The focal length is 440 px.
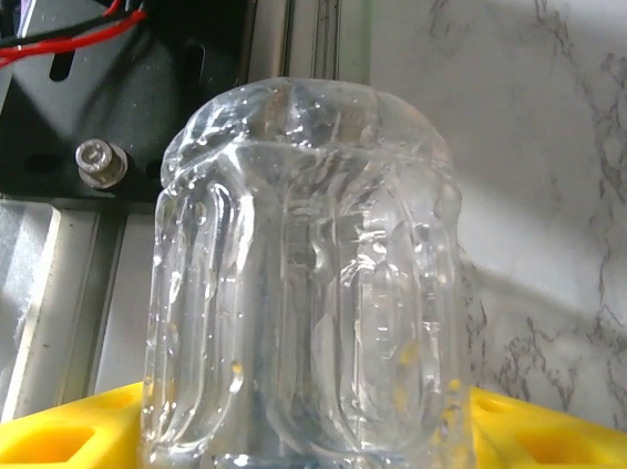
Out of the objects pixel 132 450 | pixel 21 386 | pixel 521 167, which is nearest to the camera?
pixel 132 450

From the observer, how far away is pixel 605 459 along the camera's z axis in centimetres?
6.4

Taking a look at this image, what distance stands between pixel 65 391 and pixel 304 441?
79mm

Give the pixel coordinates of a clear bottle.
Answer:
[302, 288]

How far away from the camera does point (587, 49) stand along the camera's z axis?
0.146m

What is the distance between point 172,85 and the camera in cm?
12.6

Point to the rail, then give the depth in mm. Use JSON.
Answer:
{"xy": [308, 35], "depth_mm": 146}

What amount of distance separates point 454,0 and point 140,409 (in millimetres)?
156

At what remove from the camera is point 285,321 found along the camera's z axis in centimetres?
6.7

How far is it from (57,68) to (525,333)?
15.5cm

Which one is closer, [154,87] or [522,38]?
[154,87]

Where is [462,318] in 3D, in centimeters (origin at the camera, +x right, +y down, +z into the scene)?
(3.9, 2.2, 11.4)

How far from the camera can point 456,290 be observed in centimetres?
11.6

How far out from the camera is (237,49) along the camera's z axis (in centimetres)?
12.9

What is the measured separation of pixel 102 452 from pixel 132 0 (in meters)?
0.125

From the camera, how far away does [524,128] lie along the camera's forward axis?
13.6 centimetres

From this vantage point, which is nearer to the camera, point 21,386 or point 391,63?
point 21,386

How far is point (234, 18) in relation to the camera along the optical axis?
13.3 cm

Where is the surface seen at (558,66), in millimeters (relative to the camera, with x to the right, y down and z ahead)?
(80, -55, 143)
